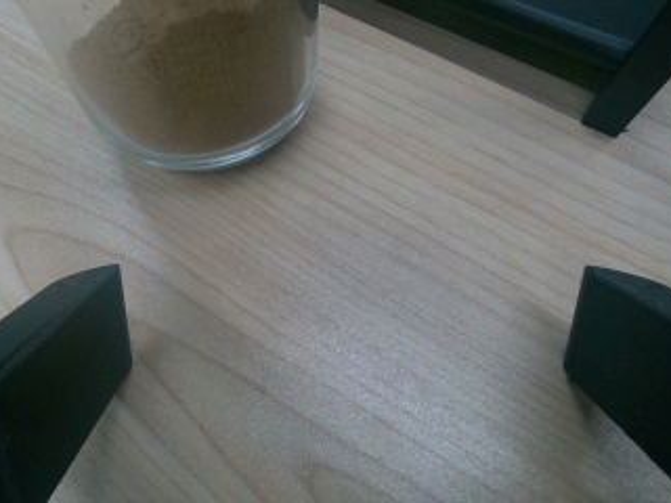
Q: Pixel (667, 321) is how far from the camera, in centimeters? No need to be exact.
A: Around 7 centimeters
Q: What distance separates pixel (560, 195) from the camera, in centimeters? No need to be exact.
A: Around 11 centimeters
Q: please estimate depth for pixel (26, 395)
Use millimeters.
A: Around 53 millimeters
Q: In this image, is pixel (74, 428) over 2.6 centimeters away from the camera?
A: Yes
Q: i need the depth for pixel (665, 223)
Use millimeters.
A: Around 110 millimeters
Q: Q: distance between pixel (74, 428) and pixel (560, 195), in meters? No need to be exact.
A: Around 0.11 meters
